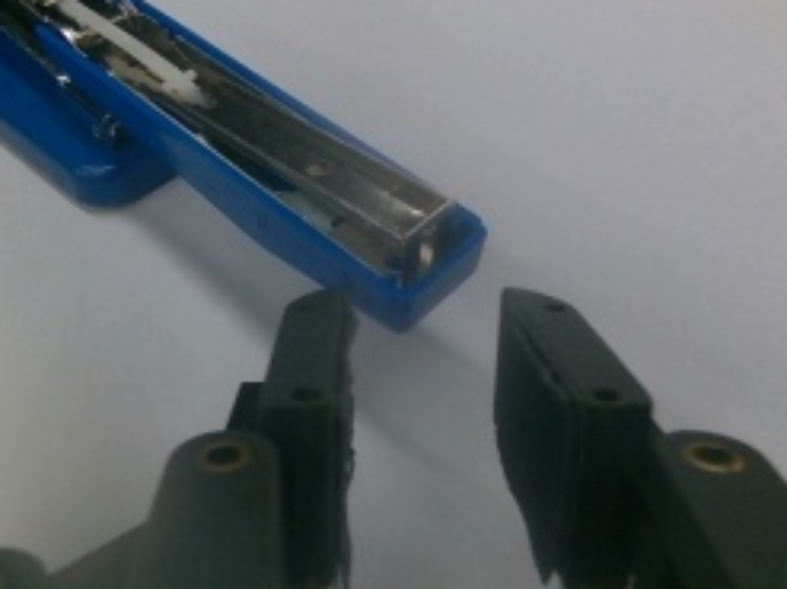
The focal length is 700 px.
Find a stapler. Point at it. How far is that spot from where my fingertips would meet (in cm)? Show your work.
Where the fingertips would meet: pixel (417, 342), depth ≈ 11.2 cm
Stapler: pixel (106, 90), depth ≈ 15.0 cm
Ahead = object depth − fingertip depth = 15.0 − 11.2 = 3.8 cm
Right of the fingertips ≈ -6.4 cm
Down from the fingertips ≈ -5.2 cm
Total distance = √(ahead² + right² + down²) = √(3.8² + (-6.4)² + (-5.2)²) = 9.1 cm
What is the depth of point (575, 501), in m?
0.075
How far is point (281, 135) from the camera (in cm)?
13.5
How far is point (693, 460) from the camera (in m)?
0.068
